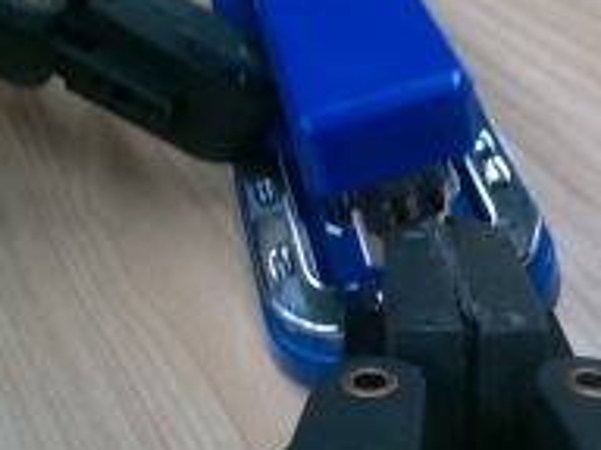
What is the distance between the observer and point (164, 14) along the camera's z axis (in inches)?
5.21

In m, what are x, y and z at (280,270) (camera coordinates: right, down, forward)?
(-0.003, 0.008, 0.126)

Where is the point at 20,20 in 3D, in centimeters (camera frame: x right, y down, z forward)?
(-4.7, -3.5, 12.2)

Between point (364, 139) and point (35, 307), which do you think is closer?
point (364, 139)

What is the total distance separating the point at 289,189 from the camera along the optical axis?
13.6cm

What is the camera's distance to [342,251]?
0.372 ft

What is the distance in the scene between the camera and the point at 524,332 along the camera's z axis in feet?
0.228

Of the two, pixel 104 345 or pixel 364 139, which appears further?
pixel 104 345

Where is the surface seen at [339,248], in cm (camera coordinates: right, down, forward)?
(0.7, 0.4, 11.5)

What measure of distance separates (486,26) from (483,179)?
0.223ft

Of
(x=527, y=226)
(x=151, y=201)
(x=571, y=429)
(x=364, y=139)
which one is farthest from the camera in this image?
(x=151, y=201)

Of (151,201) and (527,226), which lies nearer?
(527,226)

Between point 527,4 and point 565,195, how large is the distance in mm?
66

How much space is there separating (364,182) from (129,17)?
2.64 inches

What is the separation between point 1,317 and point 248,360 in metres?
0.058

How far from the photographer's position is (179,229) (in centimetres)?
15.9

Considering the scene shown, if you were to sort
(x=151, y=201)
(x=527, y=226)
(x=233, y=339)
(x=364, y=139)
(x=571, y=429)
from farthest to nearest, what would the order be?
(x=151, y=201) > (x=233, y=339) > (x=527, y=226) > (x=364, y=139) > (x=571, y=429)

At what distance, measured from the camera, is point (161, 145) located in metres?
0.176

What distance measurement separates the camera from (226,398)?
0.132m

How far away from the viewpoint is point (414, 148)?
0.086 metres

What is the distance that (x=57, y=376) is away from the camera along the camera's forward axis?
0.143 metres

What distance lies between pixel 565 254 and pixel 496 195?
22mm

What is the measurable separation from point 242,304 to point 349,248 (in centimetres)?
3.7
